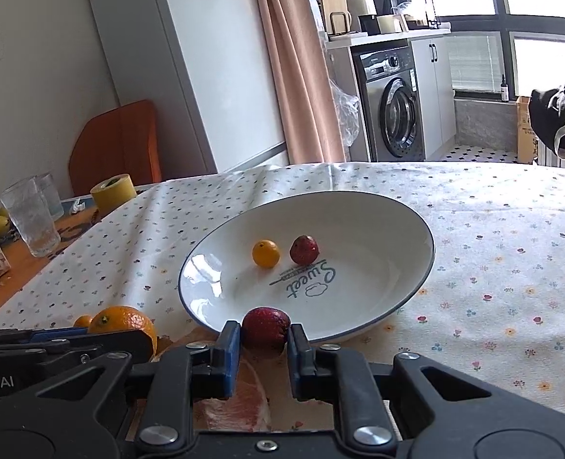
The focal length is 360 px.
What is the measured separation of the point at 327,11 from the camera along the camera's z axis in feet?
4.916

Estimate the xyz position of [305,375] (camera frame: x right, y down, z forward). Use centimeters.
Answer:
(0.6, 3.8, 9.0)

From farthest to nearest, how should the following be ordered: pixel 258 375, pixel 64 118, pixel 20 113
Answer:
pixel 64 118, pixel 20 113, pixel 258 375

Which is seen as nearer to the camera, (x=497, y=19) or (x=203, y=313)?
(x=203, y=313)

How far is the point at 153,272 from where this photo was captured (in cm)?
38.0

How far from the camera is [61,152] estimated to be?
3.993 feet

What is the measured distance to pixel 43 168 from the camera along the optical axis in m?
1.168

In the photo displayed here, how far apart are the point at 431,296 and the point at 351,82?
4.869ft

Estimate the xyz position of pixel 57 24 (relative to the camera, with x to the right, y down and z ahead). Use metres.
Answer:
(-0.874, -0.828, 1.066)

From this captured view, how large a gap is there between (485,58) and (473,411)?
292.4cm

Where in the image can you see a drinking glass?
(30,224)

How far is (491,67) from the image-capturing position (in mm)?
2203

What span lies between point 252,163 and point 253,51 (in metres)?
0.395

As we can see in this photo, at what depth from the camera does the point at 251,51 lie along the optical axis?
1139mm

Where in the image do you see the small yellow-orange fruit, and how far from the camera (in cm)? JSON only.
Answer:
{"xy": [266, 254], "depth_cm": 32.8}

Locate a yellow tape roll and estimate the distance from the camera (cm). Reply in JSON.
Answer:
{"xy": [113, 190], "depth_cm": 58.9}

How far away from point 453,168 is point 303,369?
0.451m

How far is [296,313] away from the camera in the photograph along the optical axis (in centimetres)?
27.3

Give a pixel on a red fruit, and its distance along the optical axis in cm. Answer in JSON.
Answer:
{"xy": [266, 327], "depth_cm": 12.8}

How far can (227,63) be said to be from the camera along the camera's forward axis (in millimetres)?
1080

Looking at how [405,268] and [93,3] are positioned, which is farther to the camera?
[93,3]
